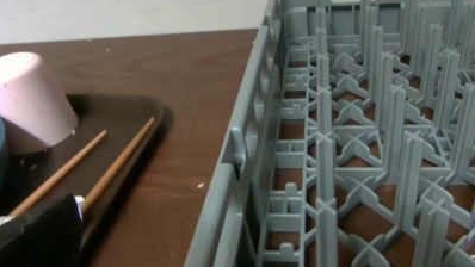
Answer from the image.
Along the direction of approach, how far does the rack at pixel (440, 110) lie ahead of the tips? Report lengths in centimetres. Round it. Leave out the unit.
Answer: 24
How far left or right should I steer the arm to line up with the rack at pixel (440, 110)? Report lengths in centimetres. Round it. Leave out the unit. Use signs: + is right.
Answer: +14
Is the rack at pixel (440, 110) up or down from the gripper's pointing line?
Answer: down
